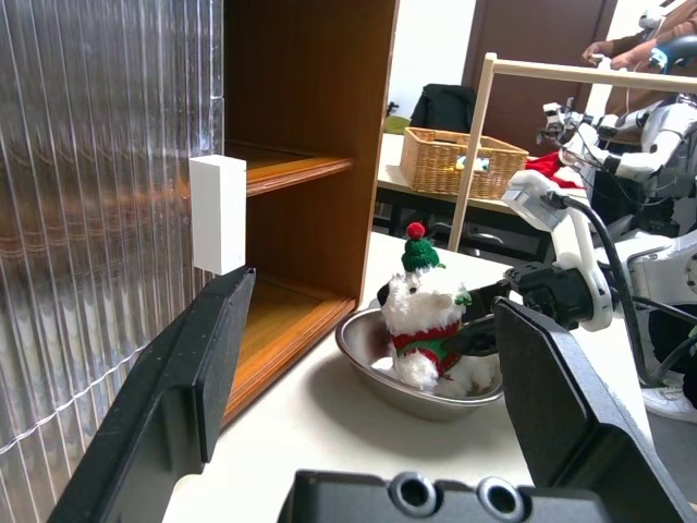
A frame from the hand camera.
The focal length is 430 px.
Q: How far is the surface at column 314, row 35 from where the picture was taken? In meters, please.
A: 0.389 m
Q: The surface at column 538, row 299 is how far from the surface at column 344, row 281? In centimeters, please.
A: 21.1 cm
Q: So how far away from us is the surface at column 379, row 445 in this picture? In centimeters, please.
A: 32.6 cm
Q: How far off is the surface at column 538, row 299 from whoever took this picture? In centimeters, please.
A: 34.1 cm
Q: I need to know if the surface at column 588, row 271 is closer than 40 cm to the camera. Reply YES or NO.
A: YES
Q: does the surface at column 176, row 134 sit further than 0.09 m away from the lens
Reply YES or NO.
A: YES
